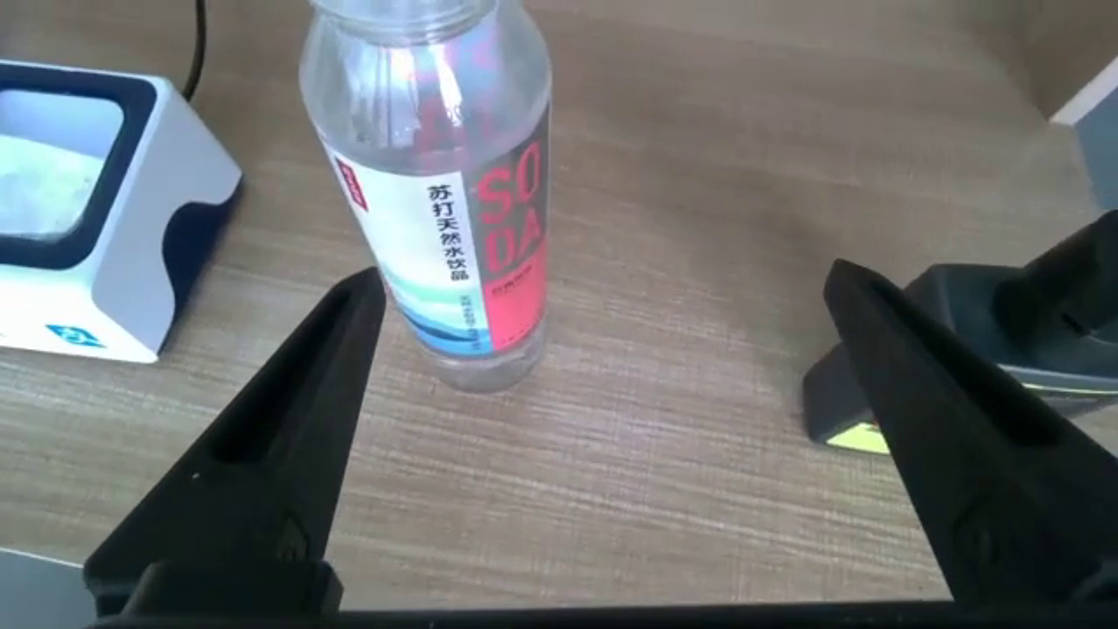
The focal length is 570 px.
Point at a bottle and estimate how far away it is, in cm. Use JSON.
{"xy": [446, 193], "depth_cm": 12.4}
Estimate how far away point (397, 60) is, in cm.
9.9
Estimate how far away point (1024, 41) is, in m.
0.362
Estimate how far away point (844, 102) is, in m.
0.333
